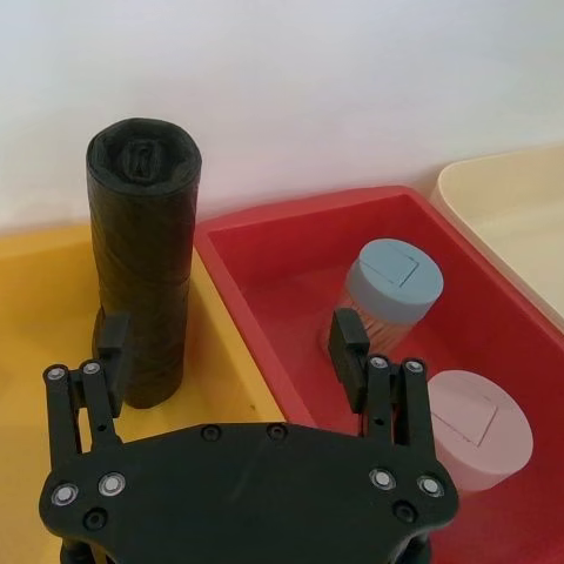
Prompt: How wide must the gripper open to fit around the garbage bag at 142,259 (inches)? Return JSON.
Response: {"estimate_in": 1.6}

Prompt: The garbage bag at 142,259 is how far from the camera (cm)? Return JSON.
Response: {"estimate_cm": 18.5}

